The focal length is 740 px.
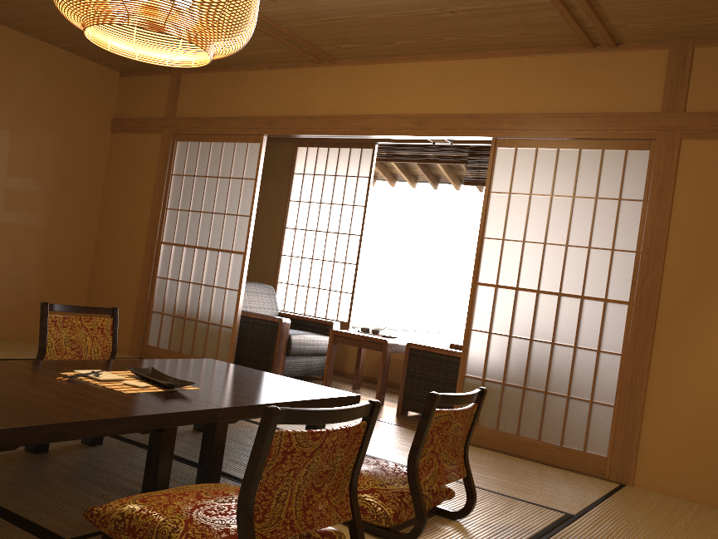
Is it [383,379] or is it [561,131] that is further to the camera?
[383,379]

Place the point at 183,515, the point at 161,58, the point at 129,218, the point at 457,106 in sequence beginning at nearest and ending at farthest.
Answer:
the point at 183,515, the point at 161,58, the point at 457,106, the point at 129,218

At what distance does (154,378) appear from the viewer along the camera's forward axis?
3083mm

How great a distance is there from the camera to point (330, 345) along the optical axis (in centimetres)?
588

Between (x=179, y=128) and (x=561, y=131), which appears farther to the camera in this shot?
(x=179, y=128)

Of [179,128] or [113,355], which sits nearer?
[113,355]

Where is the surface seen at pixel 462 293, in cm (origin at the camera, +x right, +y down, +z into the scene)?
(184, 43, 1314)

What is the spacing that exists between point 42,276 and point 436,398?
475 cm

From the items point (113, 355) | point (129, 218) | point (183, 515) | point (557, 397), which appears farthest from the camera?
point (557, 397)

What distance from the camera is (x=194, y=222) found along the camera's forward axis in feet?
31.9

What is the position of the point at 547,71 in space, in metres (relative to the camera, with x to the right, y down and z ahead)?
(1.16, -1.22, 4.58)

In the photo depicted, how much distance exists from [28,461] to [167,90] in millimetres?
4188

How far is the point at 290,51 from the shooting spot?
5.39 metres

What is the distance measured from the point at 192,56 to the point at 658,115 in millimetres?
2611

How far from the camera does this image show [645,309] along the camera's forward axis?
415cm

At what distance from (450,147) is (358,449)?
4.99 meters

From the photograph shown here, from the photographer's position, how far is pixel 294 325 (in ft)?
22.2

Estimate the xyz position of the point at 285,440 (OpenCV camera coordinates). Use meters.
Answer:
(-0.19, 0.44, 1.89)

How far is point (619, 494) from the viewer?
3.86 metres

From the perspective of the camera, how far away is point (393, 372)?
6.84 m

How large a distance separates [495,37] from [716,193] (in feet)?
5.17

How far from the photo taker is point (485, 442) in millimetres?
4578

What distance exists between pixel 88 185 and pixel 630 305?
4.69 m
